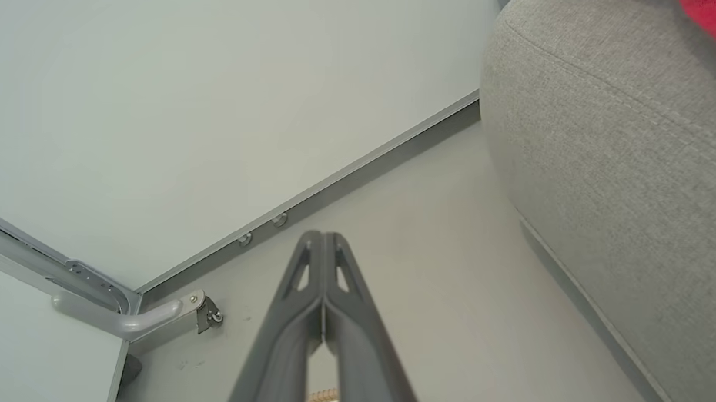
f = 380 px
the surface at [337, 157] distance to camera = 727 mm
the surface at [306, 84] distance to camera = 620 mm
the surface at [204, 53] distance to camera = 550 mm
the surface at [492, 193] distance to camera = 644 mm
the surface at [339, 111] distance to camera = 663 mm
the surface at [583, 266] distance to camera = 336 mm
